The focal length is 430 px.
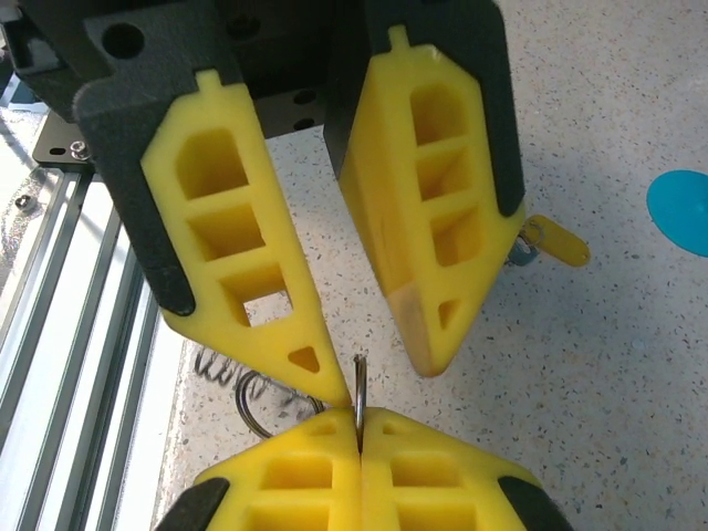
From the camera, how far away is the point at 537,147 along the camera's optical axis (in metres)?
0.334

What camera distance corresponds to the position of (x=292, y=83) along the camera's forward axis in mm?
108

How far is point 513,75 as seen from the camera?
14.41 inches

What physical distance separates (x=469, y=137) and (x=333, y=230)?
217mm

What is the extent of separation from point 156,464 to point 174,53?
227 millimetres

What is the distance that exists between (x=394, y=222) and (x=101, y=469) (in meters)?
0.235

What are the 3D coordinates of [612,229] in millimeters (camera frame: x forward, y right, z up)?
(305, 182, 29)

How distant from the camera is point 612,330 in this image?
0.273m

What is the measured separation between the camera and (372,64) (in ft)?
0.244

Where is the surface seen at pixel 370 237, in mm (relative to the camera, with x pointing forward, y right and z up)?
(105, 3, 8)

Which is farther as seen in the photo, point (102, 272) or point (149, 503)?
point (102, 272)

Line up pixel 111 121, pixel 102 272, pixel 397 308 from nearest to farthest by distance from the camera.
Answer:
1. pixel 111 121
2. pixel 397 308
3. pixel 102 272

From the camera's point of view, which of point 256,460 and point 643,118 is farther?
point 643,118

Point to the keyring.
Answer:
(358, 382)

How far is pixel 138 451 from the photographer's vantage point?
0.764ft

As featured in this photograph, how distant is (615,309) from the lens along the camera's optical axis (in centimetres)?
27.9

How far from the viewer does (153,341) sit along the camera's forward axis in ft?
0.856

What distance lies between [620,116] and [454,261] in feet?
1.149
